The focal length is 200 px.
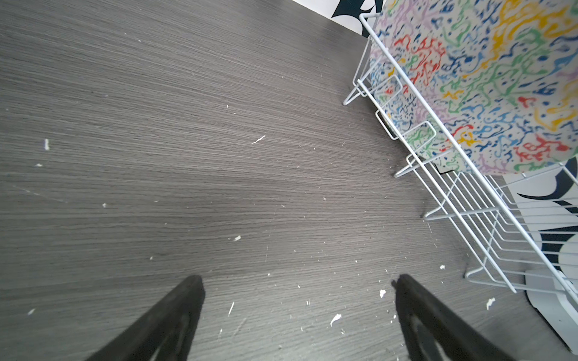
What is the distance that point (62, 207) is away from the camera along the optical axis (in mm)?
160

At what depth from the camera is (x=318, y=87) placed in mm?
351

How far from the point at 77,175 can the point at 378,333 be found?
33.5 centimetres

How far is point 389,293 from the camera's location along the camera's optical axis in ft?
0.85

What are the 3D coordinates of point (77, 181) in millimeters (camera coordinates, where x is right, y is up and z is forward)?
(-184, -7, 170)

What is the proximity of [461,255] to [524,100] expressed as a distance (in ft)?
0.80

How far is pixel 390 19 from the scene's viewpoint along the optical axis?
0.900 ft

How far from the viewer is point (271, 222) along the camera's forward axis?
0.749 ft

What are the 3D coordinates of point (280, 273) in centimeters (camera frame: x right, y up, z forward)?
(-1.7, -9.9, 21.2)

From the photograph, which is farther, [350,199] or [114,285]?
[350,199]

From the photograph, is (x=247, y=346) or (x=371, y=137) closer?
(x=247, y=346)

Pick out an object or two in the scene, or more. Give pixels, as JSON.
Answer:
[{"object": "rack", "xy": [469, 219]}]

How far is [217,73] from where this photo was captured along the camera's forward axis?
0.27m

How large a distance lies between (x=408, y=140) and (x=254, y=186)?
0.26m

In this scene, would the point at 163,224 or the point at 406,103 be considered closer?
the point at 163,224

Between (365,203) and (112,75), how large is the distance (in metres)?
0.34

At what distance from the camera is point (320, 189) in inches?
10.77

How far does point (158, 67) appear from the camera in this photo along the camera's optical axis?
23.7 cm
